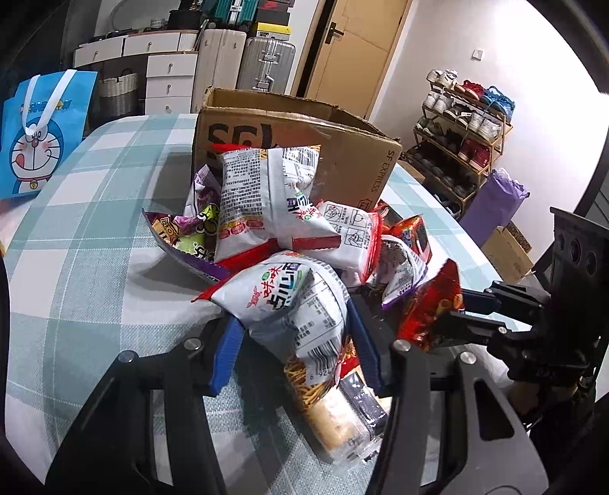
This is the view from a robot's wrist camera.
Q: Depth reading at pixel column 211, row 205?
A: 140 millimeters
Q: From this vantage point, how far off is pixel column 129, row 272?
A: 153 millimeters
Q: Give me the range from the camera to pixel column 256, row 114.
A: 158 millimeters
